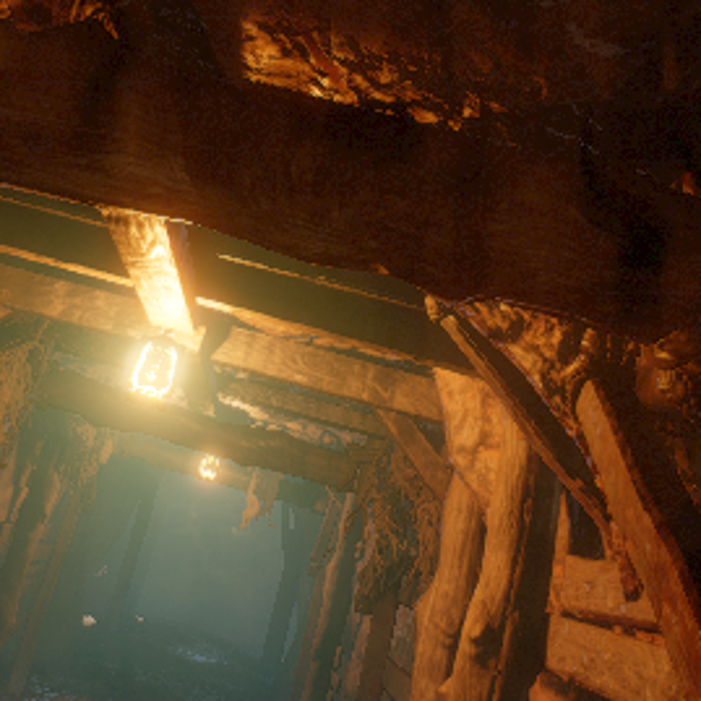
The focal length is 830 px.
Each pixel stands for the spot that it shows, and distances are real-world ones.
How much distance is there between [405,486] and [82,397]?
10.9 ft

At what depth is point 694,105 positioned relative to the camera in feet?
7.56

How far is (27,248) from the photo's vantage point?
4252 mm

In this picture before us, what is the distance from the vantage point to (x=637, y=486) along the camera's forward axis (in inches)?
107

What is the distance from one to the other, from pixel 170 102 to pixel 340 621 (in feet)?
34.7

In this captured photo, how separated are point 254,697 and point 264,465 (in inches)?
452

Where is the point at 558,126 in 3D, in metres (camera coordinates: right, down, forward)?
(0.62, -0.69, 2.49)

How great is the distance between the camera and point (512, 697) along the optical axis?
14.2ft

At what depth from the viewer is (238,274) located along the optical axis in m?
4.37

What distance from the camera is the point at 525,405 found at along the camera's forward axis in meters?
3.92

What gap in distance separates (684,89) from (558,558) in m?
3.16

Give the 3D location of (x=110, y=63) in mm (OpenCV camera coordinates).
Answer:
(-517, -617, 1676)

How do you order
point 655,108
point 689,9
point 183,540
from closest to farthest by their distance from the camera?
1. point 689,9
2. point 655,108
3. point 183,540

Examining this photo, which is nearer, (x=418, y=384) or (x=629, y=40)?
(x=629, y=40)

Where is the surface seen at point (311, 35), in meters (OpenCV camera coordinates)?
(-0.12, -0.92, 2.31)

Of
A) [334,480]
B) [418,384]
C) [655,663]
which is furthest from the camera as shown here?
[334,480]

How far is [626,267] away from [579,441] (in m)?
1.93

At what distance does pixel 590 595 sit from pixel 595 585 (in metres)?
0.06

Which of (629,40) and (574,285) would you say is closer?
(574,285)

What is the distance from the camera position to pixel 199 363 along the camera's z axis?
19.3 ft

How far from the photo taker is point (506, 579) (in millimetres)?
4473

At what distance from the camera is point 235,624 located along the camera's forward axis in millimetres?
27308
